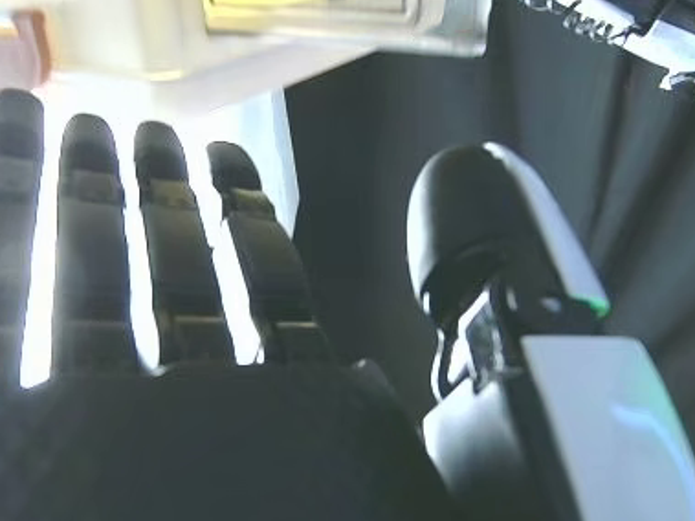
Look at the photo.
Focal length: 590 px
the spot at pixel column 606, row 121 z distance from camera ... 831mm.
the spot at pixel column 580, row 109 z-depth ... 838mm.
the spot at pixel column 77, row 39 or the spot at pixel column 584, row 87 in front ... The spot at pixel column 77, row 39.
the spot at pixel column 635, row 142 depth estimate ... 826mm.
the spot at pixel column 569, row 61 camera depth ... 822mm.
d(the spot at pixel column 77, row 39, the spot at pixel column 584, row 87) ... 774mm.
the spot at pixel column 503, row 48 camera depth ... 845mm.
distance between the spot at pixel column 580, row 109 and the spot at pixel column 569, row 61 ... 66mm.
